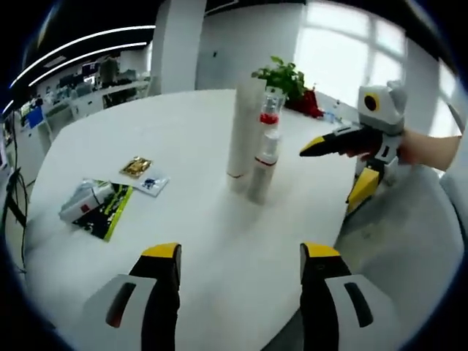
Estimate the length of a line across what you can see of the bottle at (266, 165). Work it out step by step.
Actual span ≈ 3.0 cm
Edge pixels: (254, 162), (274, 168)
Apparent span = √((274 − 254)² + (168 − 162)²) = 21 px
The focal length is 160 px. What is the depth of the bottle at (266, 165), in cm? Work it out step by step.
Depth = focal length × actual span / apparent span = 160 × 3.0 / 21 = 22.9 cm
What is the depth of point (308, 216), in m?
0.252
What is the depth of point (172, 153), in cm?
34.5
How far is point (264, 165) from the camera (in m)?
0.215
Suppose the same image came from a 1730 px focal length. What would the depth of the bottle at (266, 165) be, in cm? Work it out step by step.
Depth = focal length × actual span / apparent span = 1730 × 3.0 / 21 = 247.1 cm
